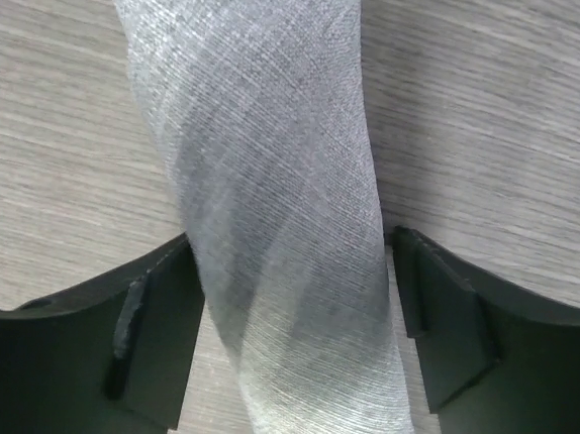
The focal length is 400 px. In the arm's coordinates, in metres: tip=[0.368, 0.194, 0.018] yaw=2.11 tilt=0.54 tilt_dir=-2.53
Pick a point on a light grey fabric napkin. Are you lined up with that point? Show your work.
Light grey fabric napkin: pixel (244, 37)
Going straight down, the gripper lands at: (304, 239)
Error right in the picture ≈ -0.011 m
Error up in the picture ≈ 0.069 m
Picture right, in the arm's axes = (cos(yaw), sin(yaw)) = (cos(2.11), sin(2.11)) = (-0.513, 0.858)
Picture up, in the arm's axes = (-sin(yaw), cos(yaw)) = (-0.858, -0.513)
Move = error right × picture right + error up × picture up = -0.011 × (-0.513, 0.858) + 0.069 × (-0.858, -0.513) = (-0.054, -0.045) m
New position = tip + move = (0.368, 0.194) + (-0.054, -0.045) = (0.314, 0.149) m
Length of the move = √((-0.054)² + (-0.045)²) = 0.070 m
Lined up (within 0.02 m)? 0.070 ≥ 0.02, so no
